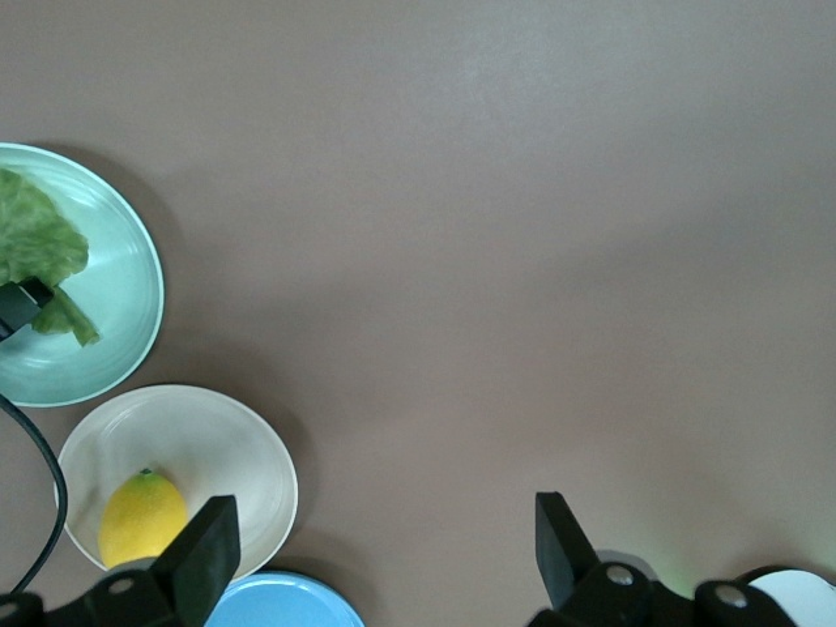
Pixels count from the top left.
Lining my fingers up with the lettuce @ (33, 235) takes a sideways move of 279 mm left.
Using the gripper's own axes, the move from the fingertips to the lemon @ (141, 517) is 204 mm left, 122 mm down and 213 mm forward.
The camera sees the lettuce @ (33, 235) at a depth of 377 mm.
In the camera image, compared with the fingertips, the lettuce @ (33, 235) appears higher.
